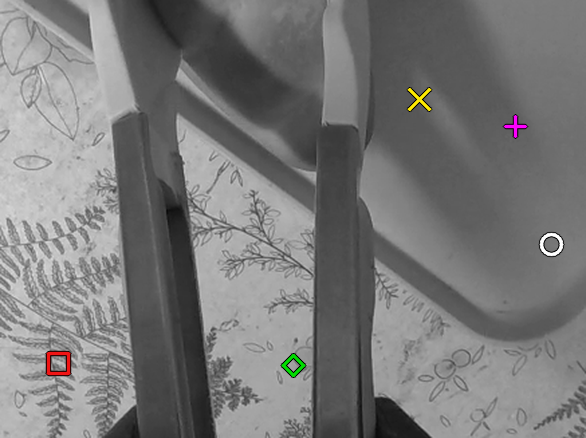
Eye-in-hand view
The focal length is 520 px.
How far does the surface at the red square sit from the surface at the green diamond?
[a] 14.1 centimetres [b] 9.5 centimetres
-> b
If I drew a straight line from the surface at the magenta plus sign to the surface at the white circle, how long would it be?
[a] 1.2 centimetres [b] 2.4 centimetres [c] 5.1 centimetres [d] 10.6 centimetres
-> c
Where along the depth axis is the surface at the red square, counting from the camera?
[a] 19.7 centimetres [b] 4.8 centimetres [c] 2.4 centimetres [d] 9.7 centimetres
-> a
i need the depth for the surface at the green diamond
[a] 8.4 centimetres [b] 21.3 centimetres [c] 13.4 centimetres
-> b
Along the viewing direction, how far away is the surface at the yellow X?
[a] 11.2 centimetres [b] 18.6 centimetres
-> b
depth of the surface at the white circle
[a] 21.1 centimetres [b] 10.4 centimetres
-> a
